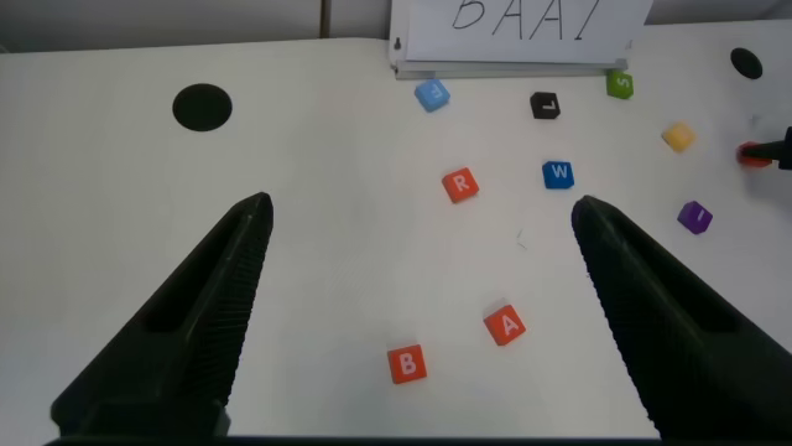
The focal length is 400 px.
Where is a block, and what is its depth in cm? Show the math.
Location: (405, 358)
Edges: (389, 368), (423, 360)
Apparent size = sqrt((423 - 389)^2 + (368 - 360)^2) = 35 px
True size: about 3.2 cm
Distance from the camera = focal length * true size / apparent size = 400 * 3.2 / 35 = 36.6 cm
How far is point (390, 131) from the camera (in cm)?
45.4
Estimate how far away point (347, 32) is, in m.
0.490
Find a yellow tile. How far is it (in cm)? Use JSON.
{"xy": [681, 136], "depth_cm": 52.5}
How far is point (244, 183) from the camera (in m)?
0.402
